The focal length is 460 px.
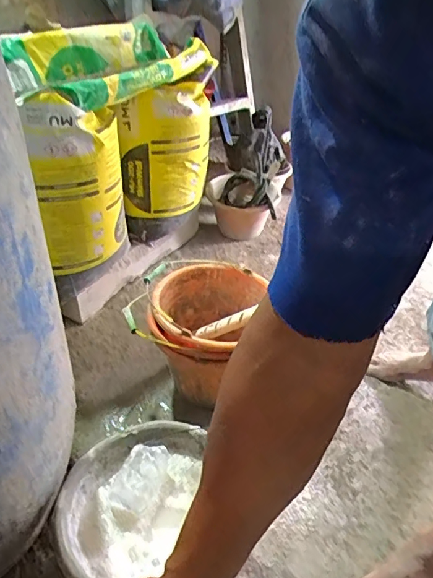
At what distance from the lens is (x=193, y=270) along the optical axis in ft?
3.536

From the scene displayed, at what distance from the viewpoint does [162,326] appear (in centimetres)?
92.2

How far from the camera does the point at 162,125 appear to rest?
4.122 ft

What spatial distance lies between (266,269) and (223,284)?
0.457 metres

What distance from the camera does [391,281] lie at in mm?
277

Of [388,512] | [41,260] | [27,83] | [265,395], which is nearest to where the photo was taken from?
[265,395]

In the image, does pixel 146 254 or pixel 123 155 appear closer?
pixel 123 155

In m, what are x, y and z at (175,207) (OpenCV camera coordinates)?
(-0.122, -0.246, 1.377)

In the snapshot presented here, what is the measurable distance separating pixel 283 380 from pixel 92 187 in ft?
2.846

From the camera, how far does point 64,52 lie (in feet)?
3.887

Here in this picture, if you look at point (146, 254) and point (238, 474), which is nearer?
point (238, 474)

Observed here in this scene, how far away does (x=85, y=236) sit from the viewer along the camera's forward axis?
1.123 m

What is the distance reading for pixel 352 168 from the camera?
0.246 m

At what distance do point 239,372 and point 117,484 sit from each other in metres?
0.494

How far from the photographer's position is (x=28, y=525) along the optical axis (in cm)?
69.0

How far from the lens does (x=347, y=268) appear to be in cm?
26.9

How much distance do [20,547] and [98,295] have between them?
68.8 cm

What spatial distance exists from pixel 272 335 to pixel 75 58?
116.1 cm

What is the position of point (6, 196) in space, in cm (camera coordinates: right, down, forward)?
(-21.0, -9.2, 45.9)

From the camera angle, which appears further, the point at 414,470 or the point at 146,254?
the point at 146,254

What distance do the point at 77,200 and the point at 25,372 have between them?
58.0 cm

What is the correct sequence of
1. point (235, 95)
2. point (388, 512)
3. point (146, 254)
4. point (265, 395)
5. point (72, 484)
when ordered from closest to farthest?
point (265, 395), point (72, 484), point (388, 512), point (146, 254), point (235, 95)

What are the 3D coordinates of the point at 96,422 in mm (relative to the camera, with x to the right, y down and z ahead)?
(-264, 293, 1008)
